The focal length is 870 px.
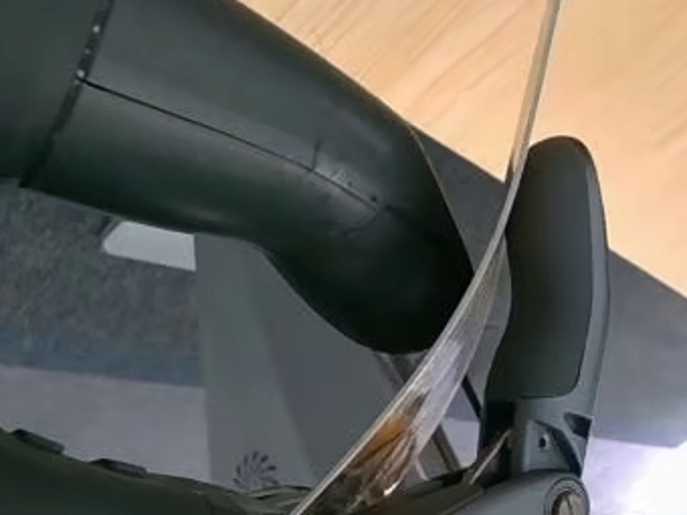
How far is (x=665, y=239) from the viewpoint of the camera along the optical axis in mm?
458

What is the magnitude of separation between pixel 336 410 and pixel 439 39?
0.876 m

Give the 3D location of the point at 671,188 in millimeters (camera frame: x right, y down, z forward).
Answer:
(163, -34, 418)

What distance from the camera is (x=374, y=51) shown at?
28.7cm

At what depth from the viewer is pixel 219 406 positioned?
1199mm

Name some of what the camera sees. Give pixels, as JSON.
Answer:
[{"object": "card", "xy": [463, 318]}]

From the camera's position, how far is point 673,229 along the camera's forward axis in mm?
450

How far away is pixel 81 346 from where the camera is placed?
1.636 metres

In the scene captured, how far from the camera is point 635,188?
406mm

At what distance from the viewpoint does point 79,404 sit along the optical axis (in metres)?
1.790

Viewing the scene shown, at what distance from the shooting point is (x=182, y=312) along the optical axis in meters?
1.660

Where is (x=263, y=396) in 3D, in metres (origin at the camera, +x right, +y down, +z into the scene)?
(-0.098, 0.180, 1.130)
